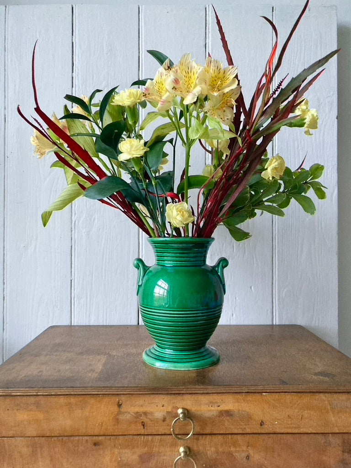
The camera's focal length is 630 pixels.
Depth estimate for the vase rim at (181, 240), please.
It's roughly 96.6 centimeters from the lens.
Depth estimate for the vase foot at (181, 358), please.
It's roughly 98.6 centimeters from the lens.
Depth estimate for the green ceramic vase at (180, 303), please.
It's roughly 95.8 centimeters from the lens.
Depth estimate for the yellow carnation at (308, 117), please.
It's roughly 94.2 centimeters from the lens.
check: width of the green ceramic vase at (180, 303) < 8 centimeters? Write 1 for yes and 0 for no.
0
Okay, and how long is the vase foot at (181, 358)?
Probably 11.9 centimeters.
